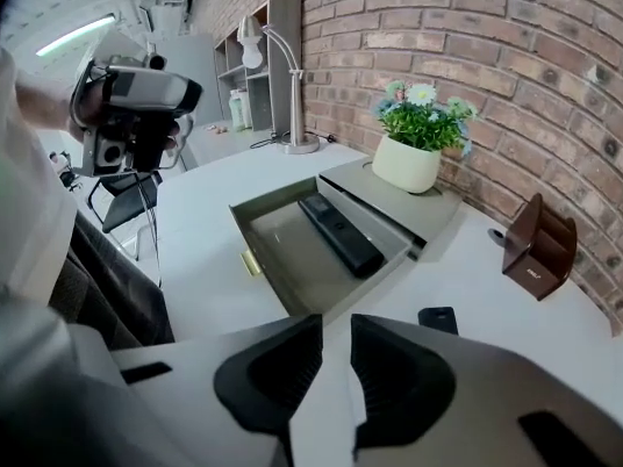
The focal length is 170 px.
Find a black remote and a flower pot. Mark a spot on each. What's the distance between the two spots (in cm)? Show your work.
Black remote: at (339, 234), depth ≈ 25.3 cm
Flower pot: at (407, 162), depth ≈ 27.6 cm
Difference in the image plane ≈ 16.8 cm
Depth difference = 27.6 - 25.3 = 2.3 cm
Total distance = √(difference in the image plane² + depth difference²) = √(16.8² + 2.3²) = 17.0 cm
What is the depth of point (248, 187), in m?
0.376
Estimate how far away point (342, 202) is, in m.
0.310
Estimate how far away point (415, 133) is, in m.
0.247
